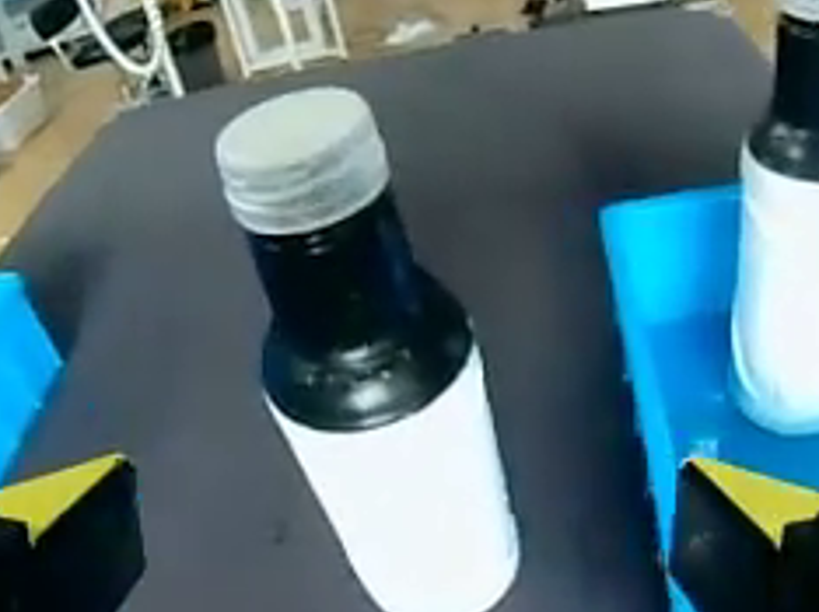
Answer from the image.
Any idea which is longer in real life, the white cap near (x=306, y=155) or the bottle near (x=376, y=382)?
the bottle

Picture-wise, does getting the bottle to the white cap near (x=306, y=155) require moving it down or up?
up

